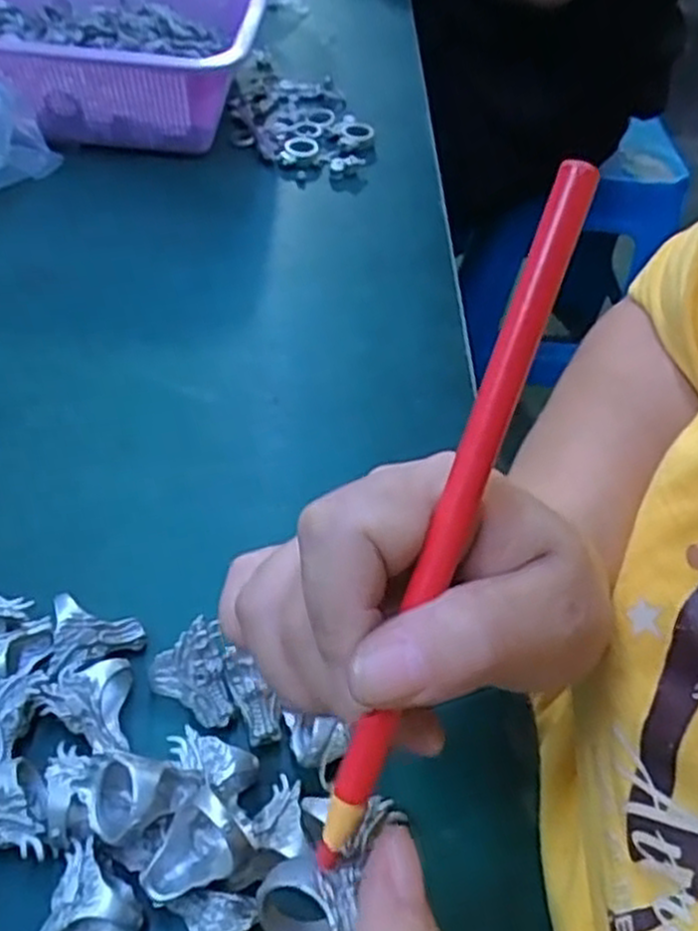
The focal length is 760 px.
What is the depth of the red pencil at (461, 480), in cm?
17.3
